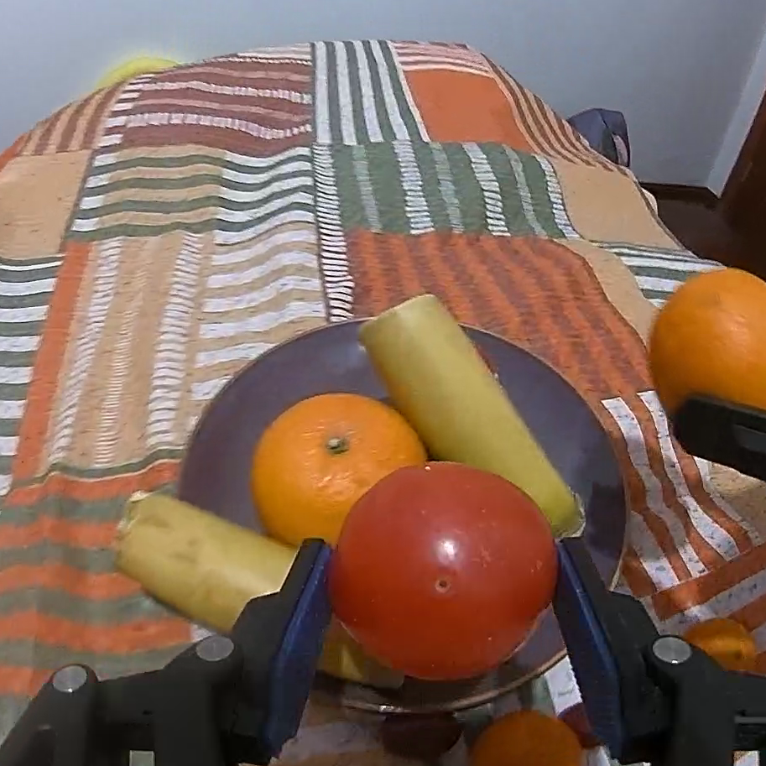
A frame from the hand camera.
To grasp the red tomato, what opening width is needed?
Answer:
1.7 inches.
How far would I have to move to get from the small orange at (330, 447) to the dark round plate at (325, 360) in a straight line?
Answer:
3.6 inches.
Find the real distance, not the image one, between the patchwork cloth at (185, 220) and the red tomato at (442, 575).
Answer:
13.6 inches.
